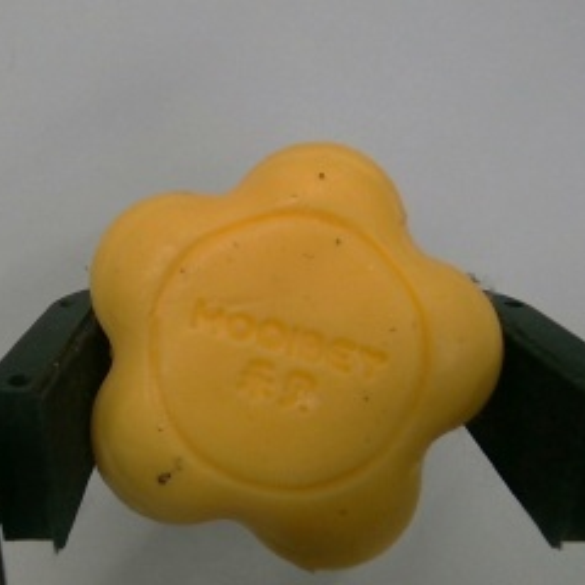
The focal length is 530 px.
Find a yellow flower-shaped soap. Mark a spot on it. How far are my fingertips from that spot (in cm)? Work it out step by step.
Where the fingertips would meet: at (272, 327), depth ~ 11.4 cm
Yellow flower-shaped soap: at (308, 347), depth ~ 6.8 cm
Forward = object depth - fingertip depth = 6.8 - 11.4 = -4.6 cm
Right of the fingertips ~ 0.1 cm
Down from the fingertips ~ 0.0 cm
Distance = sqrt(forward**2 + right**2 + down**2) = sqrt((-4.6)**2 + 0.1**2 + 0.0**2) = 4.6 cm
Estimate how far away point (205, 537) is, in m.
0.141
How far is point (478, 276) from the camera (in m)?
0.163
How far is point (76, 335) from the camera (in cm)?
8.0
